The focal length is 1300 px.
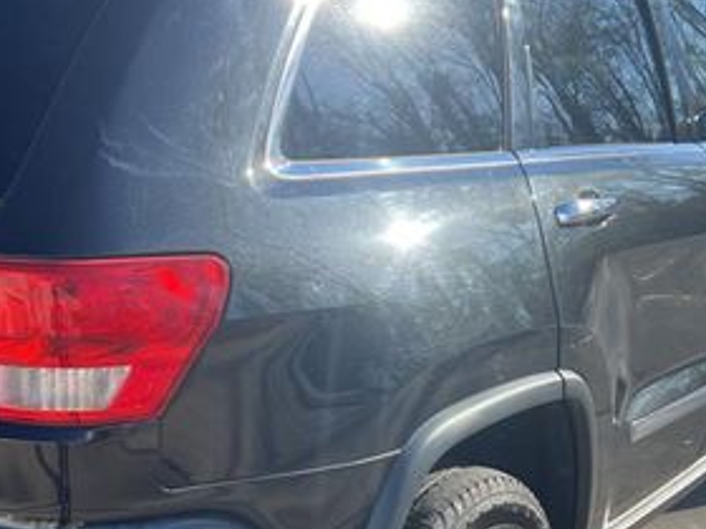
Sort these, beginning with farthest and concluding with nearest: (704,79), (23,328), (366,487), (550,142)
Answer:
(704,79)
(550,142)
(366,487)
(23,328)

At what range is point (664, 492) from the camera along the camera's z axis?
3400 millimetres

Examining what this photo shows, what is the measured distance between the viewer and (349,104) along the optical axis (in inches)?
87.1

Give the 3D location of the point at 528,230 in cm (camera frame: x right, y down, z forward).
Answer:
(32, -6, 250)

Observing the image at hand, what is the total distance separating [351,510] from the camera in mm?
2008

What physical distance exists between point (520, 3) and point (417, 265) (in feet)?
2.74

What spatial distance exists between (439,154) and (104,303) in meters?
0.87

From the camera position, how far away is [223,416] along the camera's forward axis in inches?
71.7

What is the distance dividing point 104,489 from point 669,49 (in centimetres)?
224

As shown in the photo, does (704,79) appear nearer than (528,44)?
No

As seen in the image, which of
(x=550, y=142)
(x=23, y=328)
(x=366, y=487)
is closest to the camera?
(x=23, y=328)

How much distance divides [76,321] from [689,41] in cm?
239

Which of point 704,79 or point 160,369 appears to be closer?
point 160,369

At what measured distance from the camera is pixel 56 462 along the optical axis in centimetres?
169

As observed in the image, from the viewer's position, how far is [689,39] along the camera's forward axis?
3640mm

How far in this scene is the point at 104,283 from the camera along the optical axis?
172cm

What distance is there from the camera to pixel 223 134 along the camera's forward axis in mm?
1920

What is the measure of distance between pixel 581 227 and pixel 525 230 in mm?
231

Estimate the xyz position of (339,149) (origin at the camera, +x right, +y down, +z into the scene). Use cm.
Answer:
(-2, -18, 215)

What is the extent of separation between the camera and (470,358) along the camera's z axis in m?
2.28

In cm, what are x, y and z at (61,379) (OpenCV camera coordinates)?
(-39, 15, 170)

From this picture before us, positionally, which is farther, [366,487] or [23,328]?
[366,487]

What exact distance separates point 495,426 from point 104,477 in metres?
1.02
